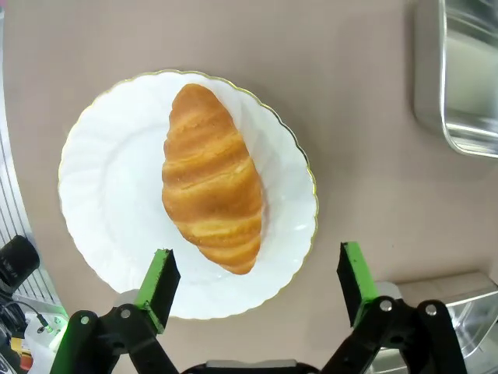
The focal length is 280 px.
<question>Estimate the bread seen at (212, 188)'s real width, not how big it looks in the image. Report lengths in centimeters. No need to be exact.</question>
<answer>Around 7 cm, I'd say.</answer>
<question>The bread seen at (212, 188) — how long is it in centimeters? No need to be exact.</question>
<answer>I'd guess 12 cm.</answer>
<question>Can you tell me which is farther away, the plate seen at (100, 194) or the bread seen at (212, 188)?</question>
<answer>The plate lies farther out.</answer>
